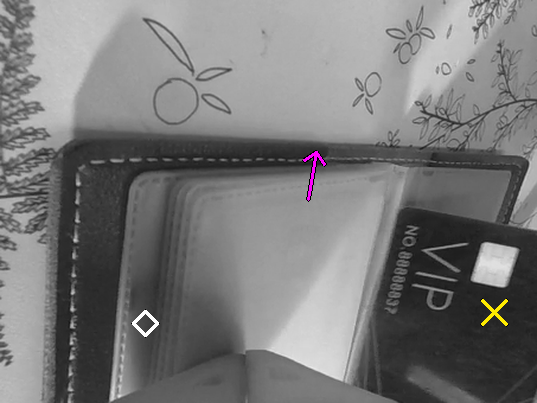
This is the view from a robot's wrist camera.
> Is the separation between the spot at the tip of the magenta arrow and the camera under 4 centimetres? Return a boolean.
false
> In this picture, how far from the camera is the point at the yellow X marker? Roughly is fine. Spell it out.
twelve centimetres
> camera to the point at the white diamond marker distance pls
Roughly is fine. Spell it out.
eight centimetres
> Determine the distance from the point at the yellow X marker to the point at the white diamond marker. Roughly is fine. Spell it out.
nine centimetres
